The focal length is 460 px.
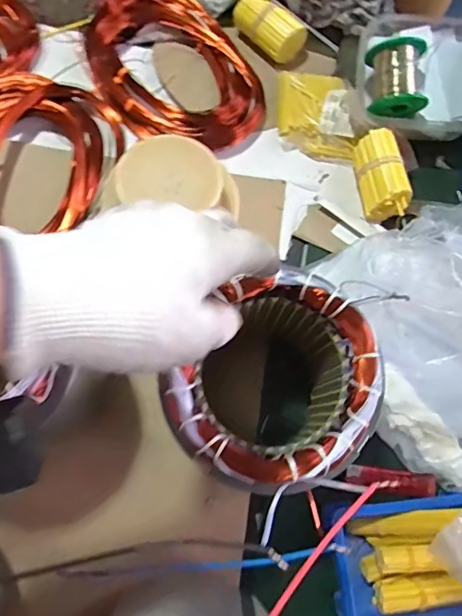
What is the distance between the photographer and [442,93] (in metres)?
0.490

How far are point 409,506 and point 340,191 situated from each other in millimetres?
317

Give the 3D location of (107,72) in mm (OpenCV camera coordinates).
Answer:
(-141, -268, 526)

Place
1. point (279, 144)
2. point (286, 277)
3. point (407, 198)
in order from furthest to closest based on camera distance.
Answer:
point (279, 144)
point (407, 198)
point (286, 277)

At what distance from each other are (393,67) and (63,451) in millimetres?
489

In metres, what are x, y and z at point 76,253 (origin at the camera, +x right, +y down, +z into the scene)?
(-0.054, -0.019, 0.162)

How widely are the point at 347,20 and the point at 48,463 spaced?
569 millimetres

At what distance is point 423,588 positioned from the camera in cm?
37.8

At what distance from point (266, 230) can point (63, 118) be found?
260 millimetres

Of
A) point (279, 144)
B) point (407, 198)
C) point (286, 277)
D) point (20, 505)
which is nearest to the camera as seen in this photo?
point (286, 277)

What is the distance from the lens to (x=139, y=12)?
54.4cm

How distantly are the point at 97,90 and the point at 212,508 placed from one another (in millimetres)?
471

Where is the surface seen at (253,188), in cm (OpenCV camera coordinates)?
(2.5, -13.3, 51.4)

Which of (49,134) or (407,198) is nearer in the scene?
(407,198)

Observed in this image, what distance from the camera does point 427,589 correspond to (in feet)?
1.238

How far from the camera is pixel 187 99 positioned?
53.8cm

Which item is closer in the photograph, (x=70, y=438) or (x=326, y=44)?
(x=70, y=438)

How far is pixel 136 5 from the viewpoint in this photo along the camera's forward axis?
0.539 metres

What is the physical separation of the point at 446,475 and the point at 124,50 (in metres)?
0.581

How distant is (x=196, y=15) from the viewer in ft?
1.787

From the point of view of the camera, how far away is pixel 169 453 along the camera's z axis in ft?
1.420

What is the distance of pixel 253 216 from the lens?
1.715 feet

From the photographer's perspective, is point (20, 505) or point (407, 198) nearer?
point (20, 505)
